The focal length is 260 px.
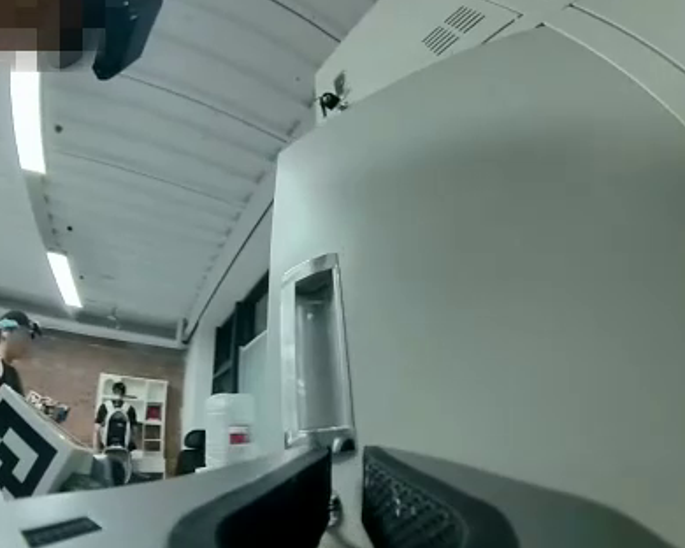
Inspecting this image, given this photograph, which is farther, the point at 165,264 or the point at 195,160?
the point at 165,264

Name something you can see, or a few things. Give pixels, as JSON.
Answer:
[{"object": "locker door", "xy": [571, 297]}]

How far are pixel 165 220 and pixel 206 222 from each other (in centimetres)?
37.8

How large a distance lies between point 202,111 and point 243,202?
0.829m

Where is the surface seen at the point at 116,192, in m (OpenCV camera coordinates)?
(-1.856, -0.735, 1.805)

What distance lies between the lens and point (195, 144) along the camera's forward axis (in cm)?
167.1

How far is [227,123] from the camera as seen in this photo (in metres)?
1.596

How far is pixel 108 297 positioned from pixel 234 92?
10.927 feet

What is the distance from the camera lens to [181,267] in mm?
2788

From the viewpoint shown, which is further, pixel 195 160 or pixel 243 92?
pixel 195 160

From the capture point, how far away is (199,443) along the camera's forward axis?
73.46 inches

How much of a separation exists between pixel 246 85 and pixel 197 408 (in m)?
3.400

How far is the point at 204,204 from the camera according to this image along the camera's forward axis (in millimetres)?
2130

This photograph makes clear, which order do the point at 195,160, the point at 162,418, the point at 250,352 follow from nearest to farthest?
the point at 195,160 < the point at 250,352 < the point at 162,418

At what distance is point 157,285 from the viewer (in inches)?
117.54

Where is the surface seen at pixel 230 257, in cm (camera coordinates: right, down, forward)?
(-105.7, -17.4, 242.6)

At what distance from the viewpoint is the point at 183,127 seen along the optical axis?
1.543 meters

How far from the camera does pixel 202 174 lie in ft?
6.190
